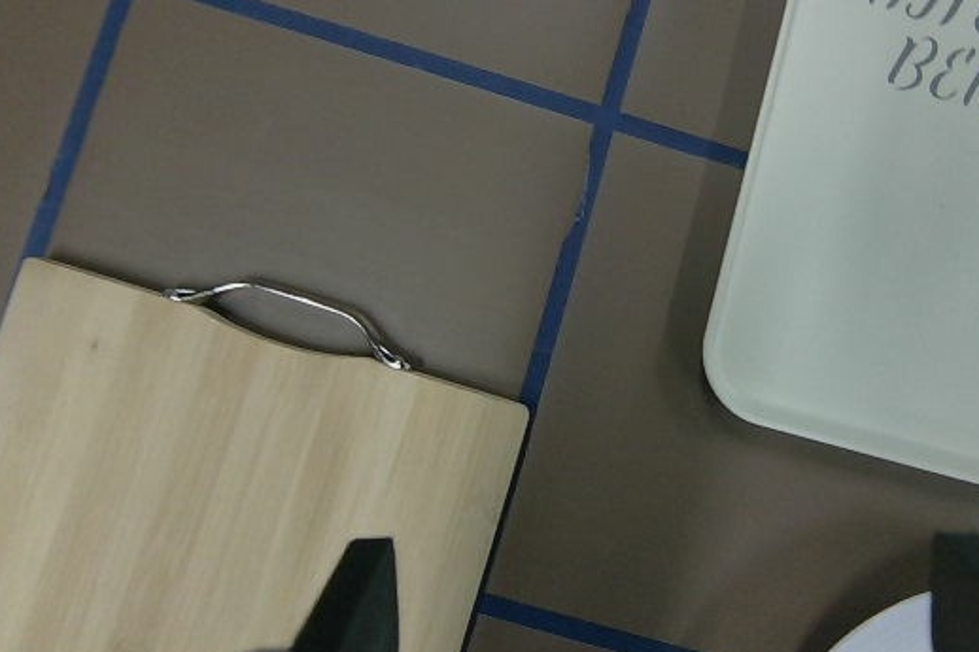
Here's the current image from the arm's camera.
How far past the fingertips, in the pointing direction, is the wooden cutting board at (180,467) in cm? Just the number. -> 23.7
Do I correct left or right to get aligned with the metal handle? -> left
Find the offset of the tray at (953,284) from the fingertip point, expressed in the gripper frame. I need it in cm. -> 17.0 to the right, then 0.8 up, then 27.8 forward
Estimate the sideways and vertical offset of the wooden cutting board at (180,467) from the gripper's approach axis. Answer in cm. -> 20.0 to the left, then 7.1 down
